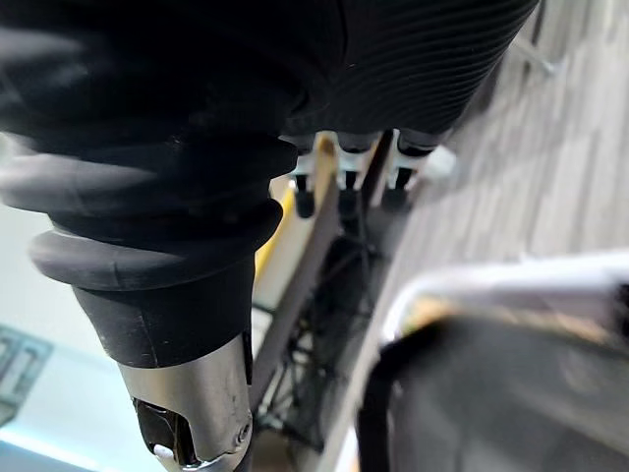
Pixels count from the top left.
Camera distance of the spot at (208, 392)? Tell me briefly.
Approximately 0.087 m.
Find the real distance, not the image one, between the spot at (411, 87) and the spot at (358, 26). Tell me briefly.
approx 0.027 m
Report the depth value at the spot at (477, 245). Tell me briefly.
Somewhere near 0.845 m.
please estimate depth for the spot at (197, 439)
Tell me briefly.
Roughly 0.091 m.
